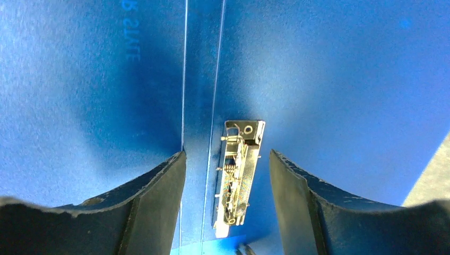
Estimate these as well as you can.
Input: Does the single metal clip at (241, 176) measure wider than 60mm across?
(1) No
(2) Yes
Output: 1
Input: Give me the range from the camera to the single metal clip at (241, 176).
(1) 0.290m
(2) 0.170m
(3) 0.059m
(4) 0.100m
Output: 2
